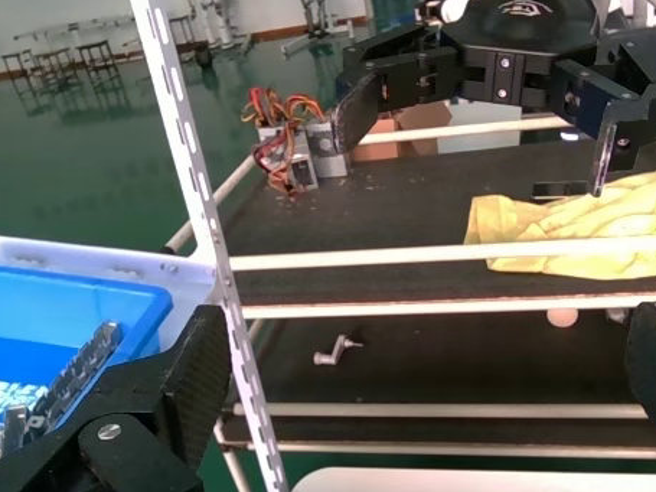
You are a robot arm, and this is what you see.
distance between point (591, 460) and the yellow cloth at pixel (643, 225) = 0.56 m
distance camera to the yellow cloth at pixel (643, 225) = 1.05 m
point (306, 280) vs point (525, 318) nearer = point (306, 280)
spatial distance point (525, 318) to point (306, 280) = 0.68 m
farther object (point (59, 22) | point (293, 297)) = point (59, 22)
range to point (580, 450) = 1.25 m
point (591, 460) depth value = 1.28 m
